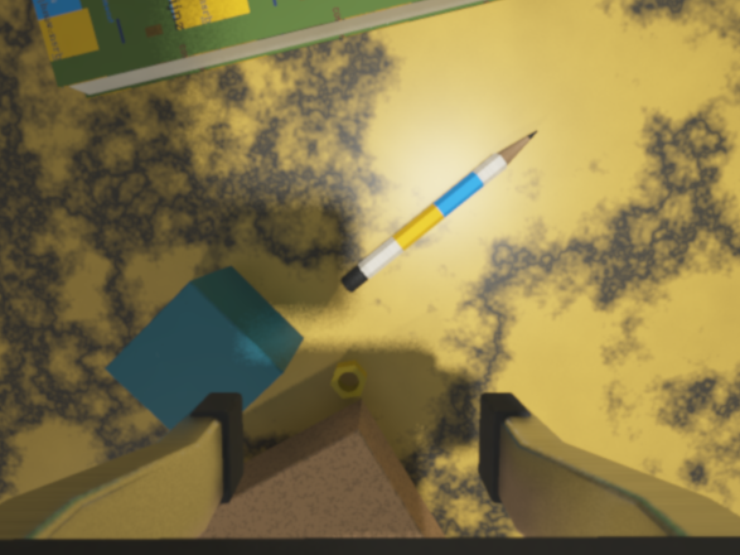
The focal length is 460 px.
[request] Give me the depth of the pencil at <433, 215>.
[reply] 8.6 in
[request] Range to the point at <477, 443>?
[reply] 9.6 in
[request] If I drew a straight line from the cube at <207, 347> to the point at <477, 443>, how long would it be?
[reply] 5.8 in
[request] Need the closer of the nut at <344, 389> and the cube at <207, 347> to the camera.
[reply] the cube
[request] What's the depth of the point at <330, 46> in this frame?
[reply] 8.6 in
